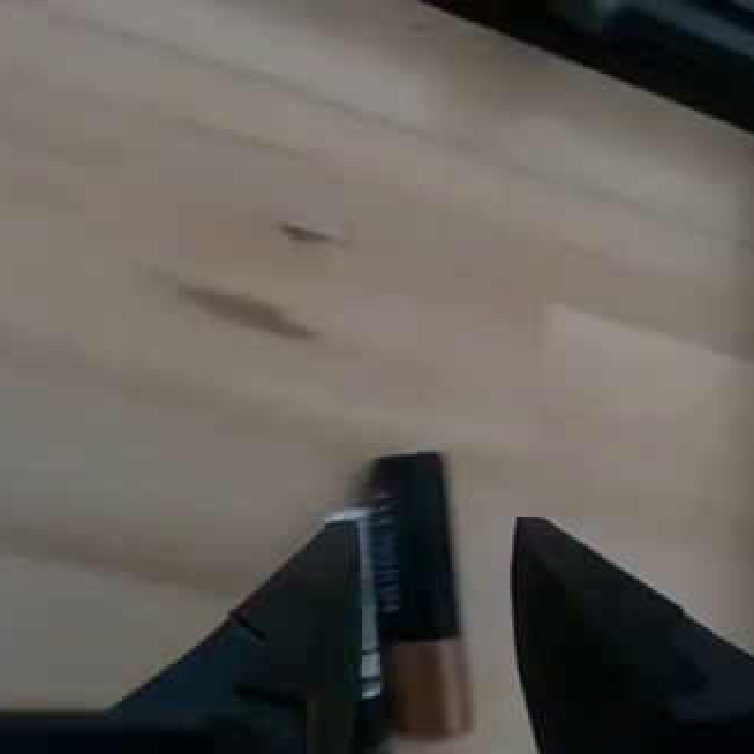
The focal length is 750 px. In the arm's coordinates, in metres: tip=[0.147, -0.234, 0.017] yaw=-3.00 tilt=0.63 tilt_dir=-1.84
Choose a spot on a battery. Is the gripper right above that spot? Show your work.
Battery: at (411, 593)
Spot straight below the gripper: (375, 552)
Error right in the picture ≈ 0.006 m
Error up in the picture ≈ -0.008 m
Picture right, in the arm's axes = (cos(yaw), sin(yaw)) = (cos(-3.00), sin(-3.00)) = (-0.990, -0.141)
Picture up, in the arm's axes = (-sin(yaw), cos(yaw)) = (0.141, -0.990)
Move = error right × picture right + error up × picture up = 0.006 × (-0.990, -0.141) + (-0.008) × (0.141, -0.990) = (-0.007, 0.007) m
Goal = tip + move = (0.147, -0.234) + (-0.007, 0.007) = (0.140, -0.227) m
Distance to move = √((-0.007)² + 0.007²) = 0.010 m
Lined up (within 0.02 m)? 0.010 < 0.02, so yes
